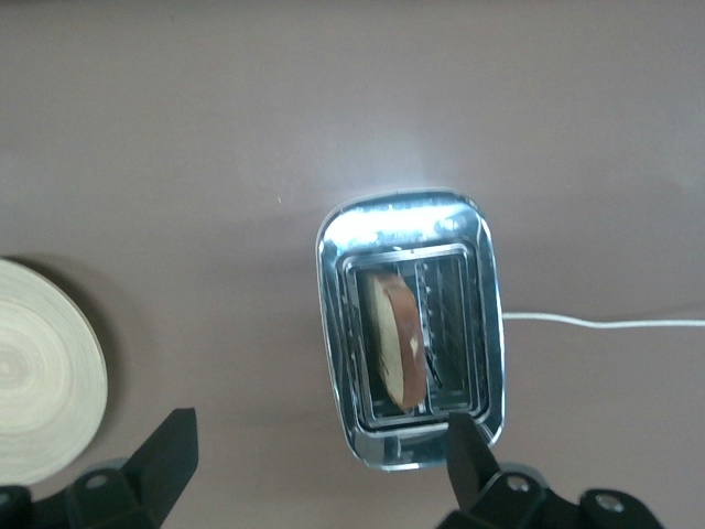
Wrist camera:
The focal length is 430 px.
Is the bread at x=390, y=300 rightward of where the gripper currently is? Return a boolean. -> true
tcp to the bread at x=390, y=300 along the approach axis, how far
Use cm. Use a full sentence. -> Only counting the approach direction, the bread at x=390, y=300 is forward of the fingertip plane by 16.3 cm.
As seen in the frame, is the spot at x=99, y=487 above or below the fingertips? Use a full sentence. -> The spot at x=99, y=487 appears below the fingertips in the frame.
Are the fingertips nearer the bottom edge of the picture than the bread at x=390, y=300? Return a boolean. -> True.
